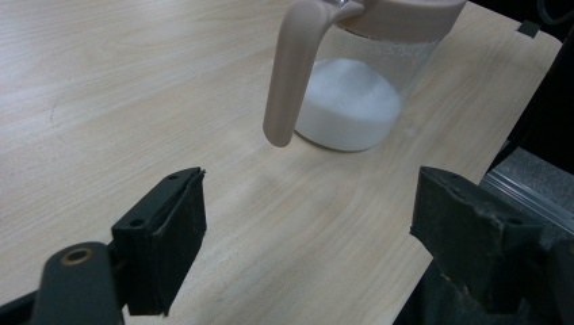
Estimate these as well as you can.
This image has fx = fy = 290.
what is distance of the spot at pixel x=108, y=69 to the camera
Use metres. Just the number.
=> 0.204
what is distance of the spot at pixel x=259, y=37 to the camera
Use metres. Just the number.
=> 0.264
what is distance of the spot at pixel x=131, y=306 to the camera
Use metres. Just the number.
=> 0.067
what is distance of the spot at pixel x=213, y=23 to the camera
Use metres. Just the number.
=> 0.266
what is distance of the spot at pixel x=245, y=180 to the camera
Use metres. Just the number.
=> 0.162
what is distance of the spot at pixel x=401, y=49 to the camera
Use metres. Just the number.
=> 0.132
